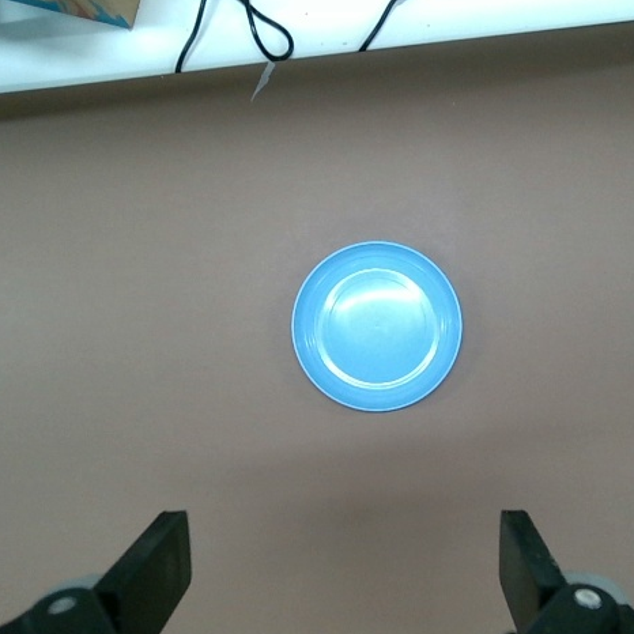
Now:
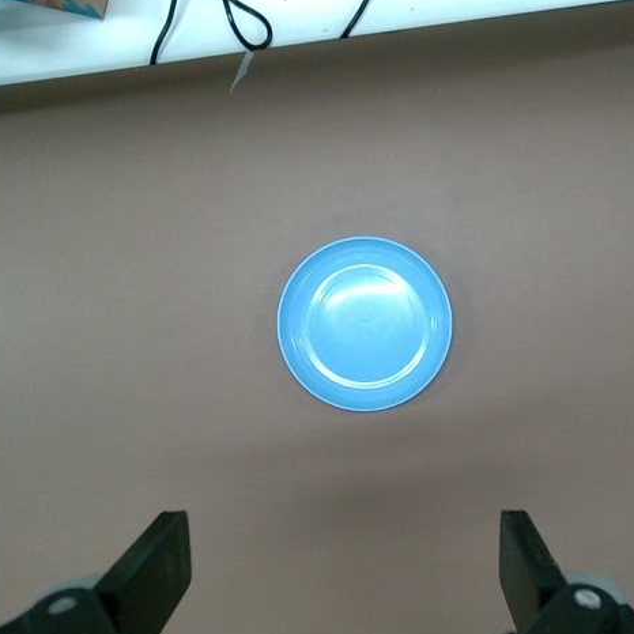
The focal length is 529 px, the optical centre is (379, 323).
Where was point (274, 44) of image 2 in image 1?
[295, 55]
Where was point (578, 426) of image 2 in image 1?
[583, 431]
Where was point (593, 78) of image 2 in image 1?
[602, 94]
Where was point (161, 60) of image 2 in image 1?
[186, 69]
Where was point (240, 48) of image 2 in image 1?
[262, 58]
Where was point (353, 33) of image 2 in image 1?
[370, 47]
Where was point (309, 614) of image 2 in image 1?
[315, 611]
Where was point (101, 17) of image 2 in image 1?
[130, 26]
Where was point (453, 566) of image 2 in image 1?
[458, 567]
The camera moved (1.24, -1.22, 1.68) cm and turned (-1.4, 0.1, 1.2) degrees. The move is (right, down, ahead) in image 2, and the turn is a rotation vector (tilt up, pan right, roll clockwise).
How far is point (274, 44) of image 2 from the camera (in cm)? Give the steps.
In image 1: (295, 55)
Lens distortion: small
With the camera's turn undone = (295, 55) rotated by (1.4, -0.1, -1.2) degrees = (287, 40)
Parallax in x = 287 - 274 = 13 px
Pixels from centre = 287 - 379 = -92 px
Depth = (focal length * move right - pixels from centre * move ahead) / parallax = (529 * 1.24 - (-92) * 1.68) / 13 = (655.96 - (-154.56)) / 13 = 810.52 / 13 = 62.3 cm
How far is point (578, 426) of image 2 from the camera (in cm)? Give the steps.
In image 1: (583, 431)
Lens distortion: small
With the camera's turn undone = (583, 431) rotated by (1.4, -0.1, -1.2) degrees = (583, 413)
Parallax in y = 413 - 426 = -13 px
Pixels from centre = 413 - 323 = 90 px
Depth = (focal length * move down - pixels from centre * move ahead) / parallax = (529 * (-1.22) - 90 * 1.68) / (-13) = (-645.38 - 151.2) / (-13) = -796.58 / (-13) = 61.3 cm
